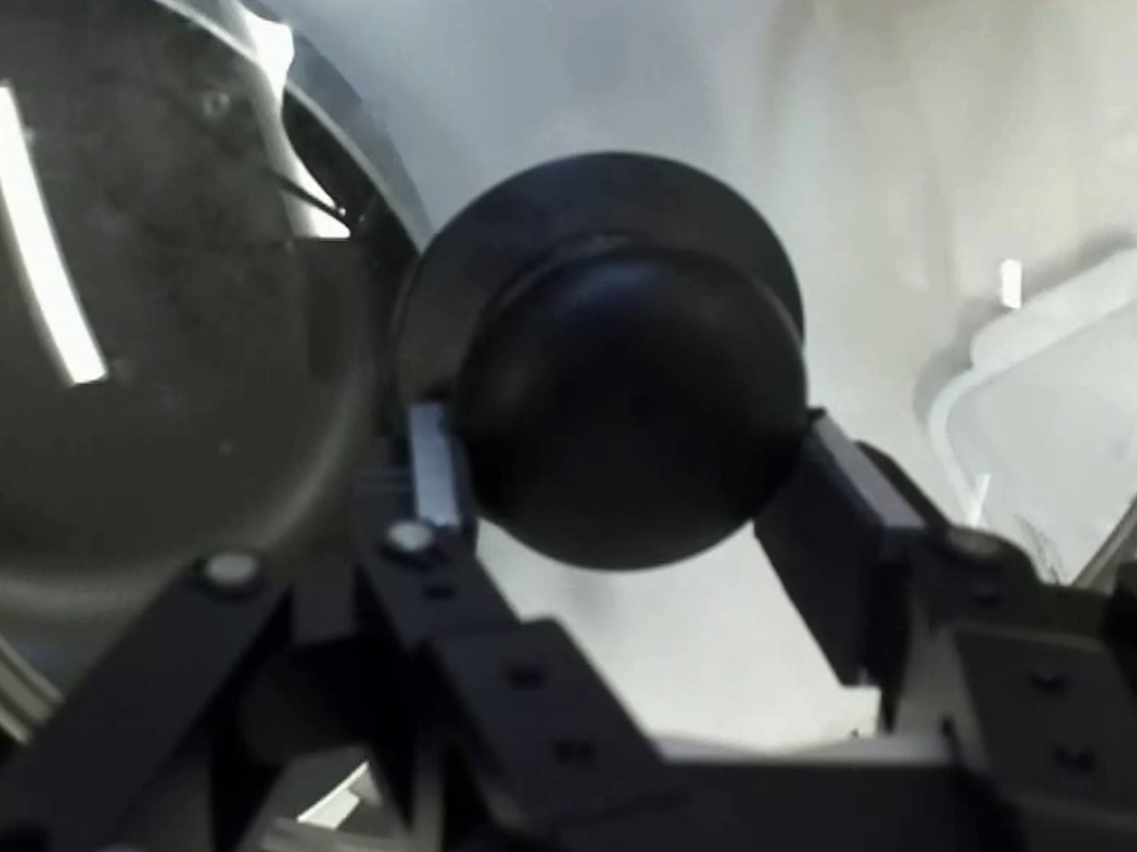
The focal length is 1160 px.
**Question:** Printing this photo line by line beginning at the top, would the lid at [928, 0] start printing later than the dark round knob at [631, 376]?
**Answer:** no

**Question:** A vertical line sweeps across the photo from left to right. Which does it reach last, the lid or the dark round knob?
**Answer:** the lid

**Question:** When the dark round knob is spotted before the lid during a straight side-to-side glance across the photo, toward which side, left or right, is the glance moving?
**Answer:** right

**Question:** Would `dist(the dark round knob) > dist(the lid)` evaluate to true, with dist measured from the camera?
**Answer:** no

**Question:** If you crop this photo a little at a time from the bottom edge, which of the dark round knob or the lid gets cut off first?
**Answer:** the dark round knob

